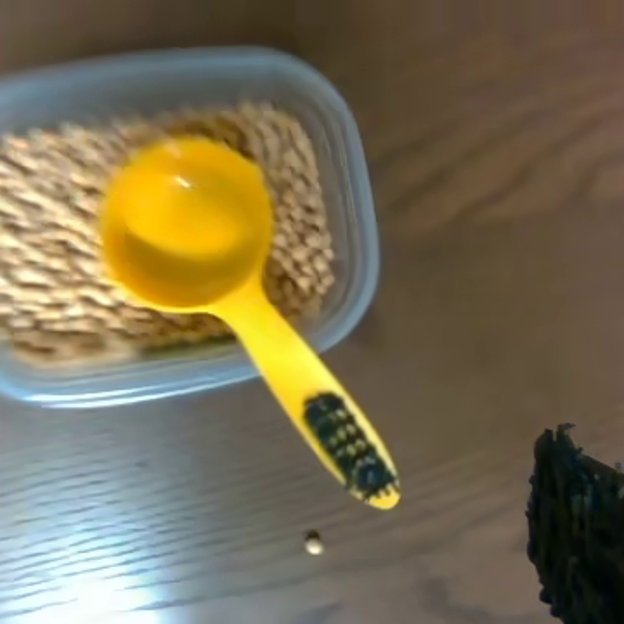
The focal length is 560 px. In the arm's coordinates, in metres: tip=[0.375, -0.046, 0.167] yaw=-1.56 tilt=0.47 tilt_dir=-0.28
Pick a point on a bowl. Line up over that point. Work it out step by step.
Bowl: pixel (87, 92)
Where the gripper would land: (179, 386)
Error right in the image ≈ -0.037 m
Error up in the image ≈ 0.114 m
Image right, in the arm's axes = (cos(yaw), sin(yaw)) = (cos(-1.56), sin(-1.56)) = (0.011, -1.000)
Image up, in the arm's axes = (-sin(yaw), cos(yaw)) = (1.000, 0.011)
Move = error right · image right + error up · image up = -0.037 · (0.011, -1.000) + 0.114 · (1.000, 0.011) = (0.114, 0.038) m
New position = tip + move = (0.375, -0.046) + (0.114, 0.038) = (0.489, -0.008) m
Distance to move = √(0.114² + 0.038²) = 0.120 m
Lined up to begin with (within 0.02 m)? 0.120 ≥ 0.02, so no
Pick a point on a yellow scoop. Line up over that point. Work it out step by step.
Yellow scoop: pixel (188, 219)
Where the gripper would land: (179, 386)
Error right in the image ≈ 0.000 m
Error up in the image ≈ 0.070 m
Image right, in the arm's axes = (cos(yaw), sin(yaw)) = (cos(-1.56), sin(-1.56)) = (0.011, -1.000)
Image up, in the arm's axes = (-sin(yaw), cos(yaw)) = (1.000, 0.011)
Move = error right · image right + error up · image up = 0.000 · (0.011, -1.000) + 0.070 · (1.000, 0.011) = (0.070, 0.001) m
New position = tip + move = (0.375, -0.046) + (0.070, 0.001) = (0.445, -0.045) m
Distance to move = √(0.070² + 0.001²) = 0.070 m
Lined up to begin with (within 0.02 m)? 0.070 ≥ 0.02, so no
